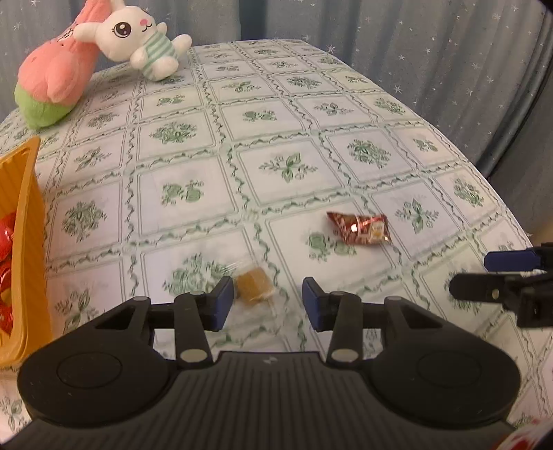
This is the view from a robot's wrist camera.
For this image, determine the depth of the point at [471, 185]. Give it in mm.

250 mm from the camera.

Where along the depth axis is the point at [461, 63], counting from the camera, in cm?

Its depth is about 63.0 cm.

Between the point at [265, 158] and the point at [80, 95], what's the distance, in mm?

Roughly 328 mm in a straight line.

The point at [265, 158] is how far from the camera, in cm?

About 24.5 cm from the camera.

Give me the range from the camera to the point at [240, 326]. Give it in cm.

Approximately 15.4 cm.

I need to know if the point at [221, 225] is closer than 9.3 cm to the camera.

No

